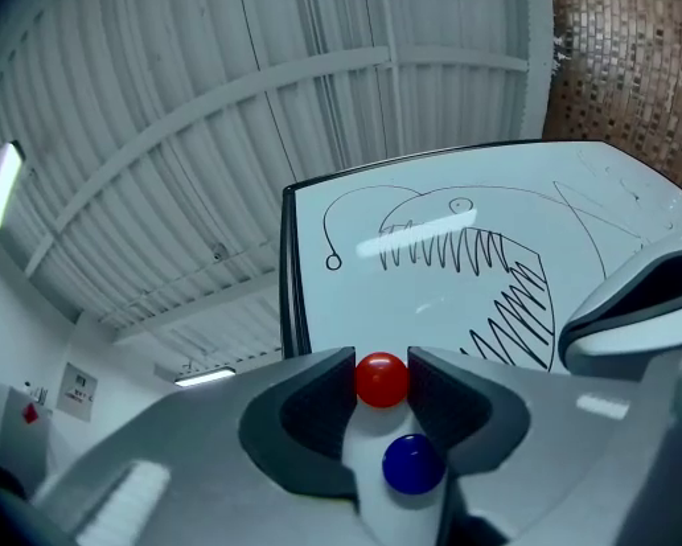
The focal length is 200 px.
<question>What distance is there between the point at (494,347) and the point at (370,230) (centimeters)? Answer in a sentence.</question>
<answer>Measured point to point, the point at (494,347) and the point at (370,230) are 14cm apart.</answer>
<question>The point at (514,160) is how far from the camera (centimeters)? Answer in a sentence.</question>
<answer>The point at (514,160) appears at a camera distance of 24cm.</answer>
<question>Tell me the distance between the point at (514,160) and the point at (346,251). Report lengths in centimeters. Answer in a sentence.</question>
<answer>The Euclidean distance from the point at (514,160) to the point at (346,251) measures 35cm.</answer>
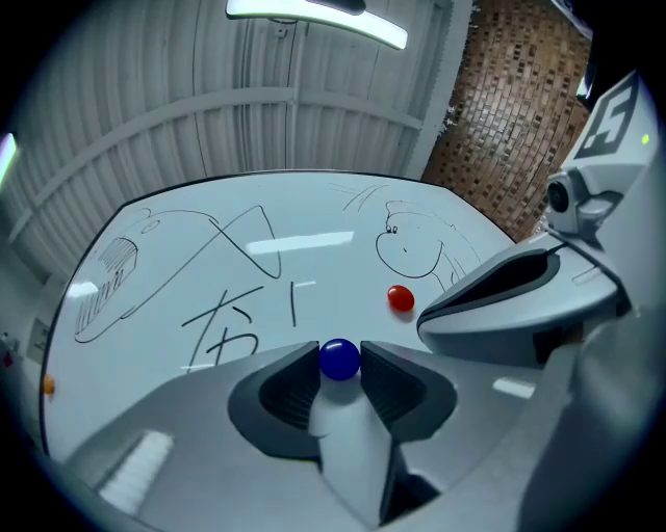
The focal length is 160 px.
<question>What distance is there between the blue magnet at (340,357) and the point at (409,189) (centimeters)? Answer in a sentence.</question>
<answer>Measured point to point, the blue magnet at (340,357) and the point at (409,189) are 49cm apart.</answer>
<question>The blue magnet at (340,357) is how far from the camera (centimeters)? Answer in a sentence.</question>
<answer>The blue magnet at (340,357) appears at a camera distance of 10cm.</answer>
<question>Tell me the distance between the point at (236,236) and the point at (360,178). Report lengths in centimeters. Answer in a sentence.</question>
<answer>The Euclidean distance from the point at (236,236) to the point at (360,178) measures 36cm.</answer>
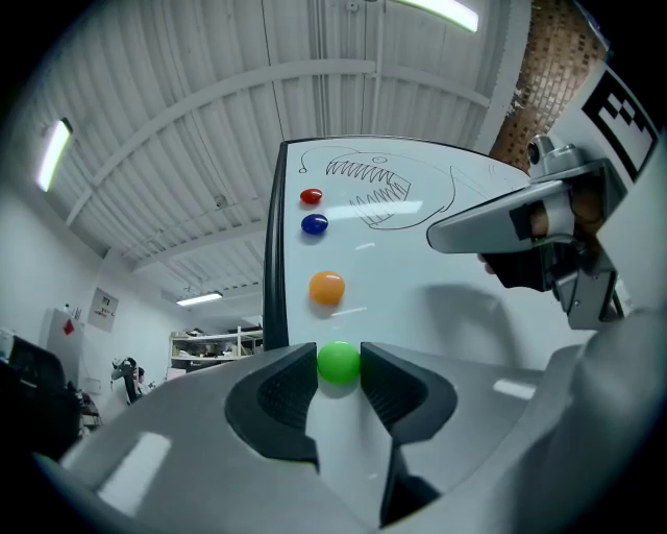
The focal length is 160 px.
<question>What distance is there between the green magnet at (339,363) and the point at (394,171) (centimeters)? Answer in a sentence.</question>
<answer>Measured point to point, the green magnet at (339,363) and the point at (394,171) are 30cm apart.</answer>
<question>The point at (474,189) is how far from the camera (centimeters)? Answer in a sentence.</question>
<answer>The point at (474,189) appears at a camera distance of 24cm.</answer>
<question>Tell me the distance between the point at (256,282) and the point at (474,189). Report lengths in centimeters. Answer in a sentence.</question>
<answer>The Euclidean distance from the point at (256,282) to the point at (474,189) measures 317cm.</answer>
